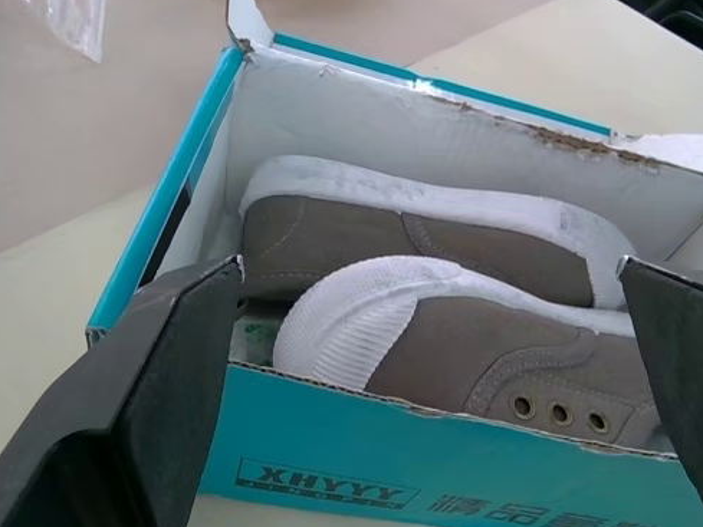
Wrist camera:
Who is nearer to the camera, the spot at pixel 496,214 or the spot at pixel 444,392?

spot at pixel 444,392

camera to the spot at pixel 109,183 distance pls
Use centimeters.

27.2

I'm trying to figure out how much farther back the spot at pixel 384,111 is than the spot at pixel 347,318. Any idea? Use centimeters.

6.7

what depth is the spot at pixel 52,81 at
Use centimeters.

31.0

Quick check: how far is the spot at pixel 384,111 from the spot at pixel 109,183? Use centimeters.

13.4

